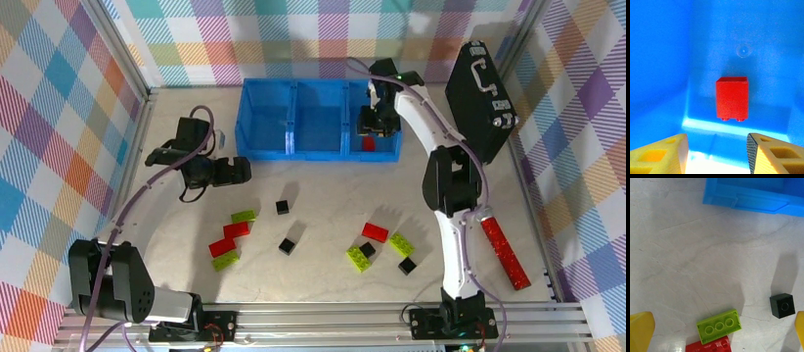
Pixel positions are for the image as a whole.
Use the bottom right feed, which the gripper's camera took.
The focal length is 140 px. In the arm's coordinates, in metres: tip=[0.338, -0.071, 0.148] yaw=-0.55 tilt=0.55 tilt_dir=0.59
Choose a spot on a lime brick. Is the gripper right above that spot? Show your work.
Lime brick: pixel (718, 326)
Spot straight below the gripper: (702, 292)
Offset right in the image ≈ 0.023 m
Offset up in the image ≈ -0.051 m
Image right, in the arm's axes = (cos(yaw), sin(yaw)) = (cos(-0.55), sin(-0.55)) = (0.853, -0.523)
Image up, in the arm's axes = (-sin(yaw), cos(yaw)) = (0.523, 0.853)
Move = offset right × image right + offset up × image up = 0.023 × (0.853, -0.523) + (-0.051) × (0.523, 0.853) = (-0.007, -0.056) m
Goal = tip + move = (0.338, -0.071) + (-0.007, -0.056) = (0.331, -0.127) m
Distance to move = √((-0.007)² + (-0.056)²) = 0.056 m
Lined up (within 0.02 m)? 0.056 ≥ 0.02, so no
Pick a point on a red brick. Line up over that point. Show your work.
Red brick: pixel (708, 346)
Spot straight below the gripper: (702, 292)
Offset right in the image ≈ 0.005 m
Offset up in the image ≈ -0.075 m
Image right, in the arm's axes = (cos(yaw), sin(yaw)) = (cos(-0.55), sin(-0.55)) = (0.853, -0.523)
Image up, in the arm's axes = (-sin(yaw), cos(yaw)) = (0.523, 0.853)
Move = offset right × image right + offset up × image up = 0.005 × (0.853, -0.523) + (-0.075) × (0.523, 0.853) = (-0.035, -0.067) m
Goal = tip + move = (0.338, -0.071) + (-0.035, -0.067) = (0.303, -0.138) m
Distance to move = √((-0.035)² + (-0.067)²) = 0.076 m
Lined up already (within 0.02 m)? 0.076 ≥ 0.02, so no
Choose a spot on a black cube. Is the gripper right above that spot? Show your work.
Black cube: pixel (782, 305)
Spot straight below the gripper: (702, 292)
Offset right in the image ≈ 0.124 m
Offset up in the image ≈ -0.024 m
Image right, in the arm's axes = (cos(yaw), sin(yaw)) = (cos(-0.55), sin(-0.55)) = (0.853, -0.523)
Image up, in the arm's axes = (-sin(yaw), cos(yaw)) = (0.523, 0.853)
Move = offset right × image right + offset up × image up = 0.124 × (0.853, -0.523) + (-0.024) × (0.523, 0.853) = (0.093, -0.085) m
Goal = tip + move = (0.338, -0.071) + (0.093, -0.085) = (0.431, -0.156) m
Distance to move = √(0.093² + (-0.085)²) = 0.126 m
Lined up (within 0.02 m)? 0.126 ≥ 0.02, so no
